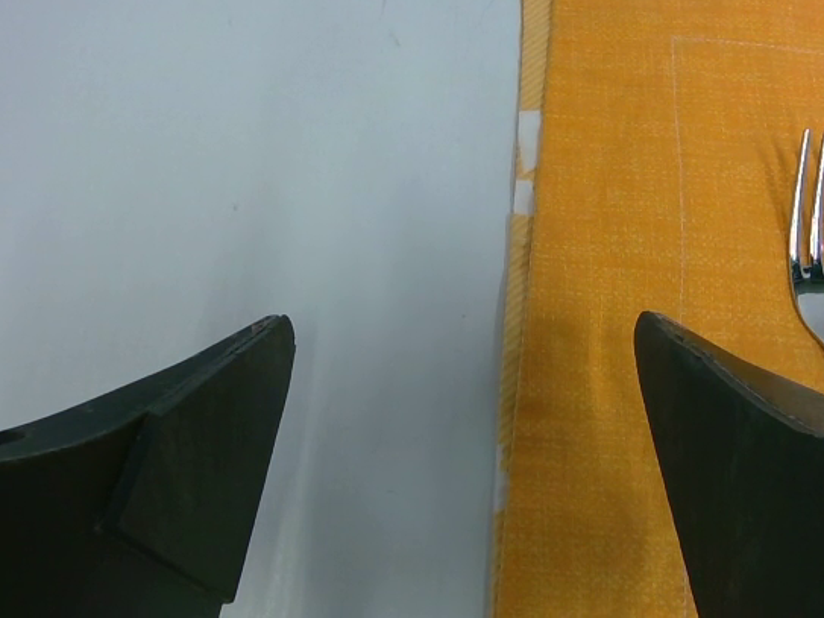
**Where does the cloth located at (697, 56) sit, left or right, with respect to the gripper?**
right

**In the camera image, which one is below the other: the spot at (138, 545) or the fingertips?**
the spot at (138, 545)

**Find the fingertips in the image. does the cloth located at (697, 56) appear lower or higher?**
higher

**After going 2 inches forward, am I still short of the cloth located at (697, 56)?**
yes

